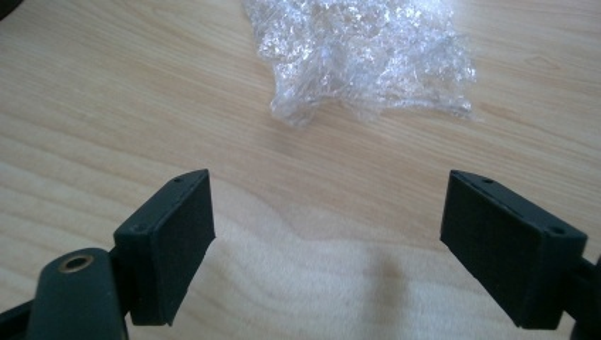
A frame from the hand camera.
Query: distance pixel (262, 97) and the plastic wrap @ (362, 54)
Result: Somewhere around 66 mm.
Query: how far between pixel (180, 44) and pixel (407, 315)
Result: Looks like 179 mm.
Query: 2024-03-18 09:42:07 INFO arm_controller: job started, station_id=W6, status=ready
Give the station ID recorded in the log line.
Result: W6
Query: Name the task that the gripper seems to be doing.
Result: Probably picking up crumpled plastic wrap
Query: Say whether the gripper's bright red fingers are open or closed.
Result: The gripper's fingers are black, not red, and they are open.
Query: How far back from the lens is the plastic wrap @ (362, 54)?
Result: 180 mm.
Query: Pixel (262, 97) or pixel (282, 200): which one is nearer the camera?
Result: It looks like pixel (282, 200) is nearer.
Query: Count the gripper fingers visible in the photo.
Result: There are two gripper fingers visible.
